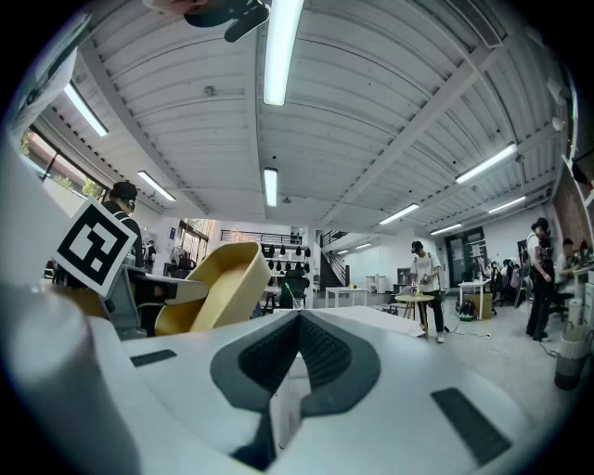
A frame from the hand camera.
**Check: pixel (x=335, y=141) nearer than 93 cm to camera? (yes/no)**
No.

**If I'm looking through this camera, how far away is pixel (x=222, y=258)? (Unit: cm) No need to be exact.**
22

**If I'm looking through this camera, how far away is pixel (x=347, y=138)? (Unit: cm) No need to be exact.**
171

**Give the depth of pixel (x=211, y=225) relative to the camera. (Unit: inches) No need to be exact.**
299

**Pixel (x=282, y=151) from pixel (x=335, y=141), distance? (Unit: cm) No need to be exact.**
85

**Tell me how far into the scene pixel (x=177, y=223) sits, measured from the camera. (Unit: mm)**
4995

